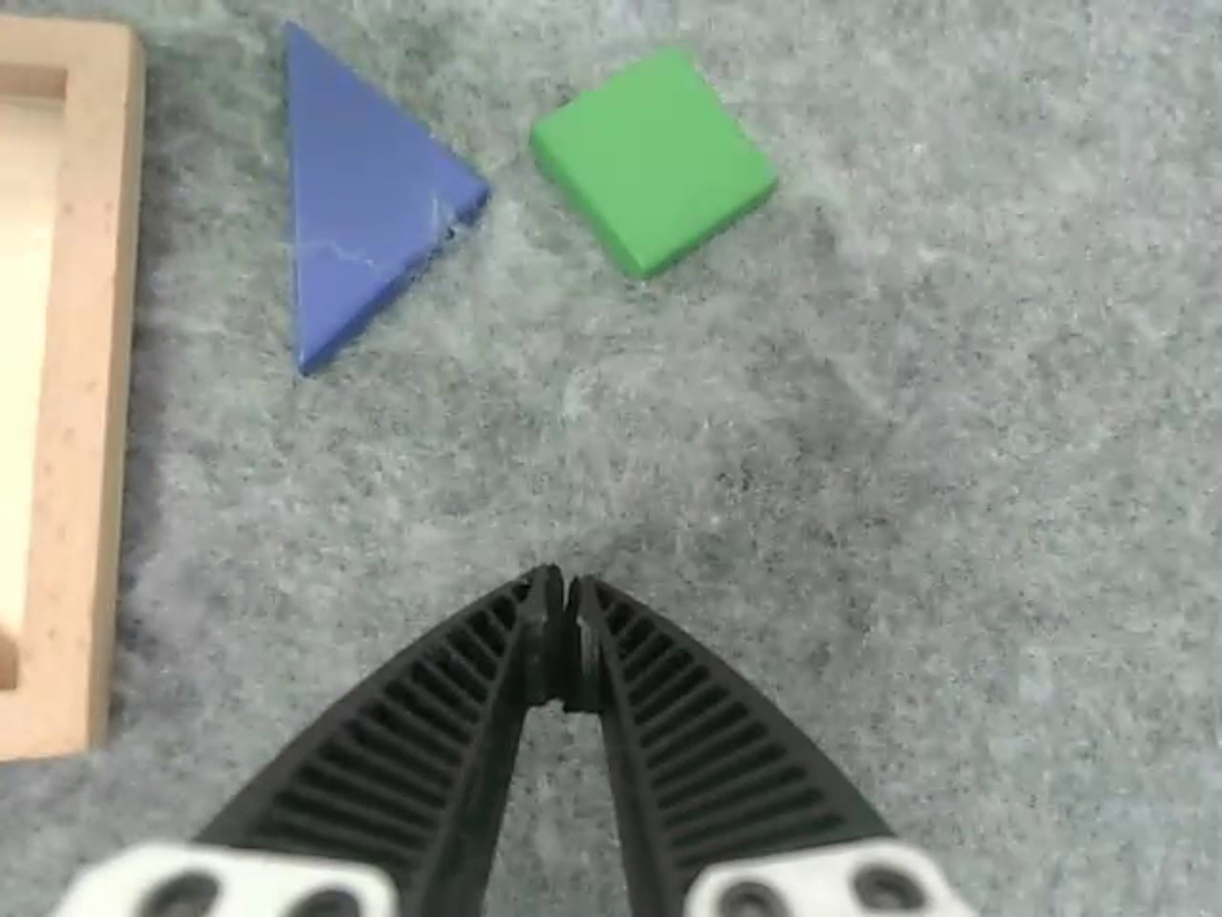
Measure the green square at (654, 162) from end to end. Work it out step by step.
Actual size ≈ 3.8 cm
Edge pixels: (596, 88), (711, 235)
Size in the image = √((711 − 596)² + (235 − 88)²) = 187 px
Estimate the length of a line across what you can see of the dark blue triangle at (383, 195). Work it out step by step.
Actual size ≈ 3.5 cm
Edge pixels: (293, 198), (487, 192)
Size in the image = √((487 − 293)² + (198 − 192)²) = 194 px
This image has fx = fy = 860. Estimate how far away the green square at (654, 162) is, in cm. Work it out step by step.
Distance from the camera = focal length × actual size ÷ size in the image = 860 × 3.8 ÷ 187 = 17.5 cm
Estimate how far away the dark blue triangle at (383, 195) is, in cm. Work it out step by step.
Distance from the camera = focal length × actual size ÷ size in the image = 860 × 3.5 ÷ 194 = 15.5 cm
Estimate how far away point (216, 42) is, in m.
0.17
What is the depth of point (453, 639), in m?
0.11
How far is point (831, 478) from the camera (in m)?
0.17
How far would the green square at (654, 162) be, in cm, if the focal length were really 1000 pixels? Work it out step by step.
Distance from the camera = focal length × actual size ÷ size in the image = 1000 × 3.8 ÷ 187 = 20.3 cm
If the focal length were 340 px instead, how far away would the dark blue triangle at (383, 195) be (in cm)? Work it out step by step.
Distance from the camera = focal length × actual size ÷ size in the image = 340 × 3.5 ÷ 194 = 6.1 cm
